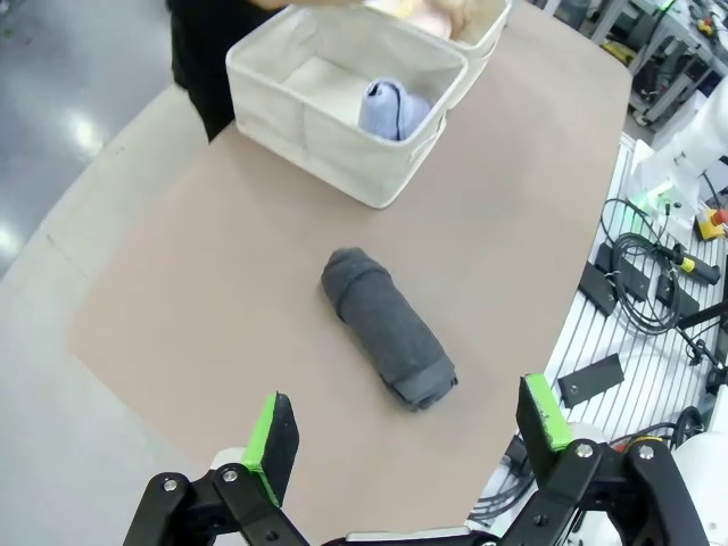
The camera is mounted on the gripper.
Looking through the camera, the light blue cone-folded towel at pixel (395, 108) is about 0.49 m away.
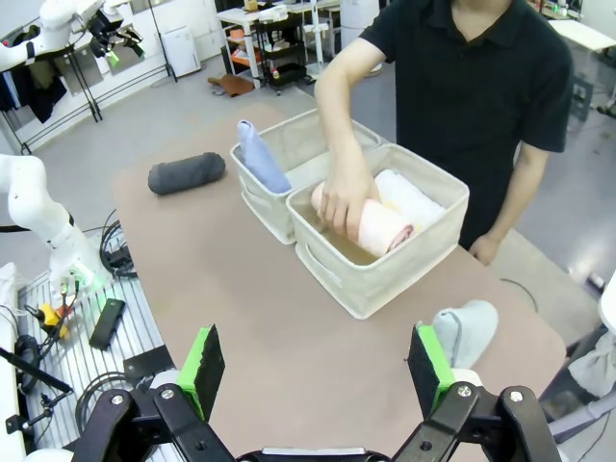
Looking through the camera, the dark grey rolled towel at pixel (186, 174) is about 0.86 m away.
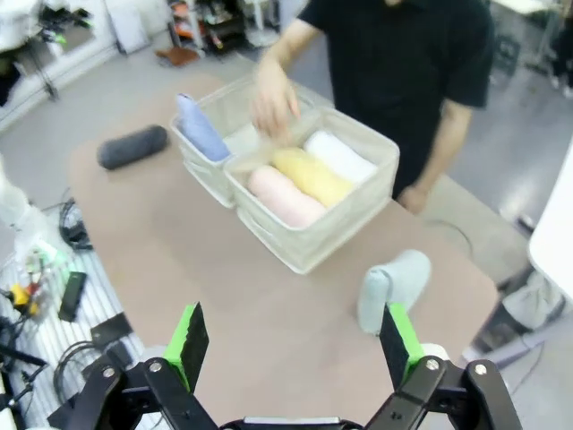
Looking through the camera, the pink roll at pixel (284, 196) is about 0.63 m away.
